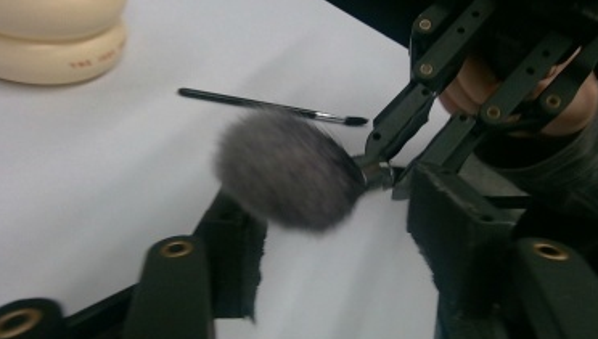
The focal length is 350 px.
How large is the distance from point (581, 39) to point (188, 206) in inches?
8.30

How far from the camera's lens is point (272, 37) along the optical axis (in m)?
0.371

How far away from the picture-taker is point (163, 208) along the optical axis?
0.203 meters

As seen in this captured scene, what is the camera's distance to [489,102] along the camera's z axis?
0.139 m

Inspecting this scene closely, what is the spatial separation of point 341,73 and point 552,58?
25.3 centimetres

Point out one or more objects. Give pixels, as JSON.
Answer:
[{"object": "thin black brush", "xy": [269, 105]}]

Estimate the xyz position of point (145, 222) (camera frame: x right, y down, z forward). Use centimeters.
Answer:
(-8.5, 2.9, 19.4)

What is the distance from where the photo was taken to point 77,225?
18.0 cm

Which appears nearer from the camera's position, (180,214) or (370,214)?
(180,214)

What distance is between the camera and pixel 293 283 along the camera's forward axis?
0.668 ft

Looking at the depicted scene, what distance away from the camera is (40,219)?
0.176m

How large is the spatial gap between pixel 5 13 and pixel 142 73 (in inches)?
3.56

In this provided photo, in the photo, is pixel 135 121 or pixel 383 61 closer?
pixel 135 121

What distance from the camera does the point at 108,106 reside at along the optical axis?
0.234 meters

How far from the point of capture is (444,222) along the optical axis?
3.27 inches

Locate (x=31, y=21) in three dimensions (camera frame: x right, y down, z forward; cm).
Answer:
(-14.3, -7.9, 18.7)

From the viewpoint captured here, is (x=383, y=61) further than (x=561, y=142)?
Yes
